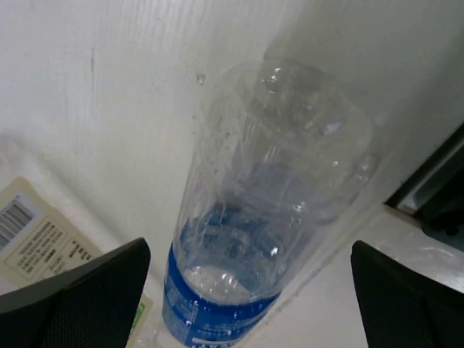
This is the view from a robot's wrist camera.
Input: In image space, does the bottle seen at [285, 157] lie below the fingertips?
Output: No.
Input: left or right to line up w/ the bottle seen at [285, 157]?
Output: Right, no doubt.
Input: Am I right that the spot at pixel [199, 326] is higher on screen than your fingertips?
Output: No.
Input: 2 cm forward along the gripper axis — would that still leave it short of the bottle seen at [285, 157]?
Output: Yes
